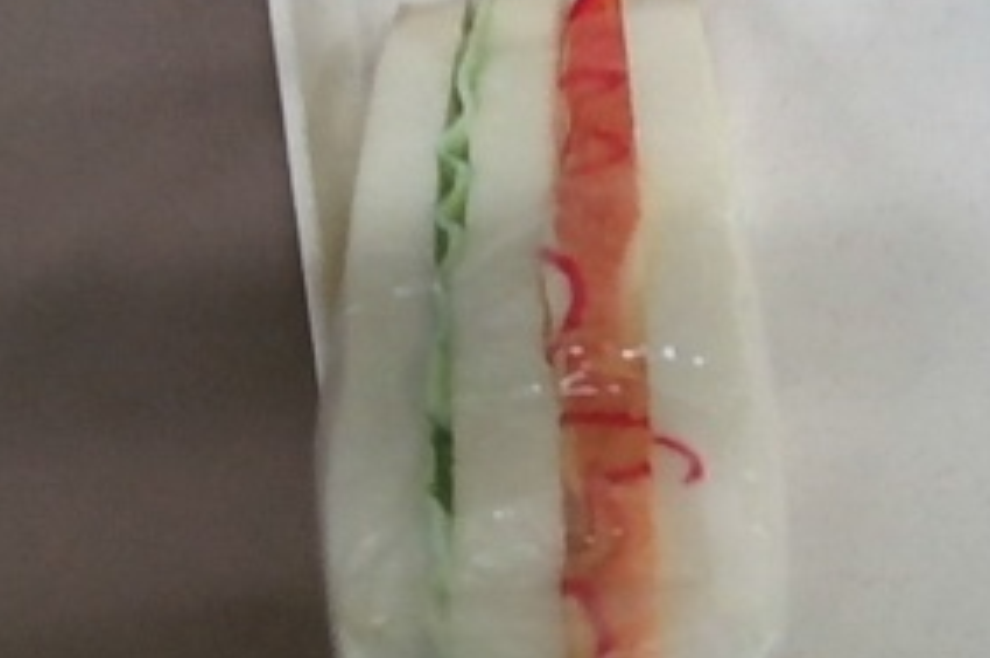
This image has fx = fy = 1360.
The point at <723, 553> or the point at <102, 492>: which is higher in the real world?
The point at <723, 553>.
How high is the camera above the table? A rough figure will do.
Approximately 215 millimeters.
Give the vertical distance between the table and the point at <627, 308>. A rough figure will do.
Approximately 68 millimeters.
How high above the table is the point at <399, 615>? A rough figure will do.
Approximately 86 millimeters.
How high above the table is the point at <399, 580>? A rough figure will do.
Approximately 84 millimeters.
